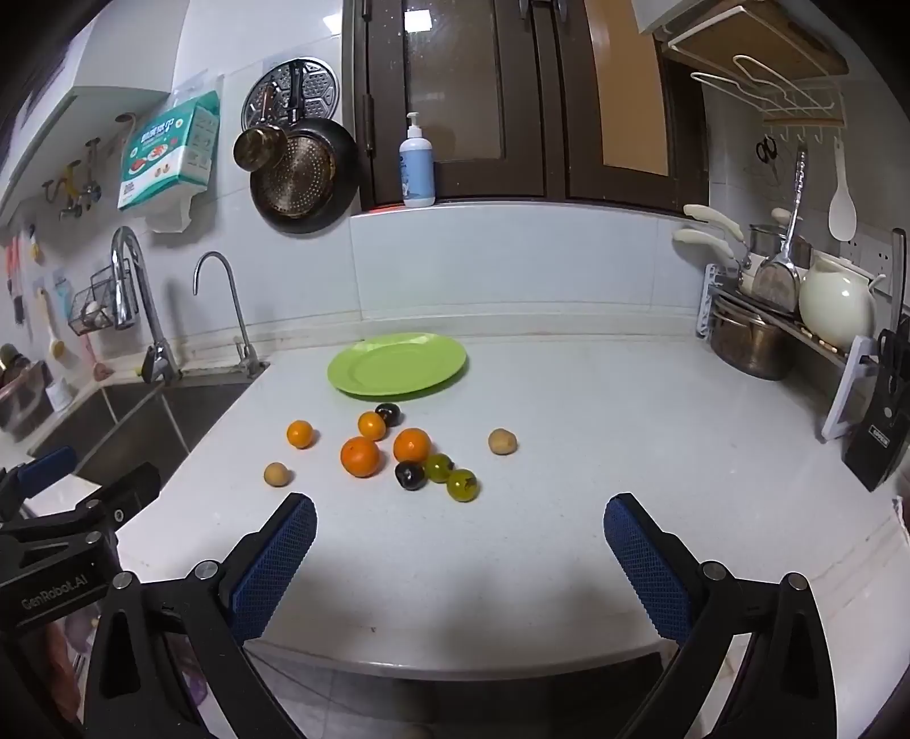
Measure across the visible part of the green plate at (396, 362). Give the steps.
True size ≈ 22.0 cm
Opposite edges: (327, 370), (466, 358)
Apparent size = √((466 - 327)² + (370 - 358)²) = 140 px
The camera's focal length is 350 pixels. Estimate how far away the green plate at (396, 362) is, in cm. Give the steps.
Depth = focal length × true size / apparent size = 350 × 22.0 / 140 = 55.0 cm
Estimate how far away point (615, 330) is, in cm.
64.8
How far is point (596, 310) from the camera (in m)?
0.64
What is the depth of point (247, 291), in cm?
62.7
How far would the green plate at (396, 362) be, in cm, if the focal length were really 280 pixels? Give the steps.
Depth = focal length × true size / apparent size = 280 × 22.0 / 140 = 44.0 cm
